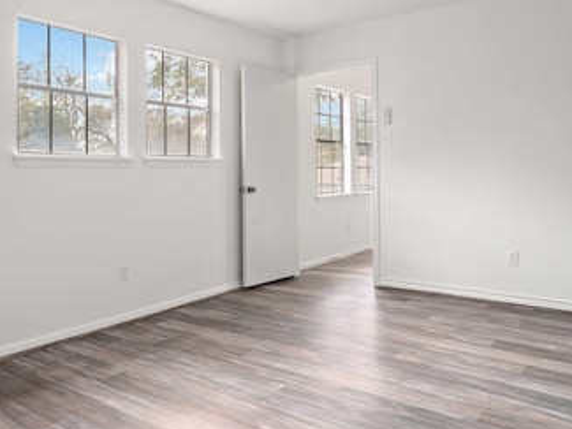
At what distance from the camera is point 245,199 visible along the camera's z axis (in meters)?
5.47

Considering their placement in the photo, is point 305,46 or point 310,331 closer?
point 310,331

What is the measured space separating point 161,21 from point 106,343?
2.74 metres

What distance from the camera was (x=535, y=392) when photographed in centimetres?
312

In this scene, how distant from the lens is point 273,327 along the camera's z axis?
13.7ft

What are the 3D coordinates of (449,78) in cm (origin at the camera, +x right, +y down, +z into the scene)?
(149, -129, 528)

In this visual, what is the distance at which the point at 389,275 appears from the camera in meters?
5.70

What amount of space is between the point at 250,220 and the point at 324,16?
2162 millimetres

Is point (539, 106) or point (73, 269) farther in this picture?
point (539, 106)

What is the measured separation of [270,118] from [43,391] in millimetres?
3792

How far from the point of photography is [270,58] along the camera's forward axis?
236 inches

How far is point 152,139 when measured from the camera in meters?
4.54

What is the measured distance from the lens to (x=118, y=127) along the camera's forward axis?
4.15m

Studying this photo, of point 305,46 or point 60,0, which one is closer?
point 60,0

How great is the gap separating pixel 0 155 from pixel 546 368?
3611 millimetres

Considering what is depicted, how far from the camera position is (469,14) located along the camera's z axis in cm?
512

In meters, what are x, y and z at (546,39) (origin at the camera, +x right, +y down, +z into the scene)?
(2.12, -1.47, 4.83)

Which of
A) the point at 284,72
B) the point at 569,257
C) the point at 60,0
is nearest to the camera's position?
the point at 60,0

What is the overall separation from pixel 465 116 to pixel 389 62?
0.92 metres

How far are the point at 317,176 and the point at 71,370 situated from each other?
15.2 feet

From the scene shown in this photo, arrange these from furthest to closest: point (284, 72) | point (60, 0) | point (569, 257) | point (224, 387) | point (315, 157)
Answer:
point (315, 157), point (284, 72), point (569, 257), point (60, 0), point (224, 387)

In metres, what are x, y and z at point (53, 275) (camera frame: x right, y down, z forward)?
(-1.66, 0.44, 3.60)

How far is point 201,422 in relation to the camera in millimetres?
2538
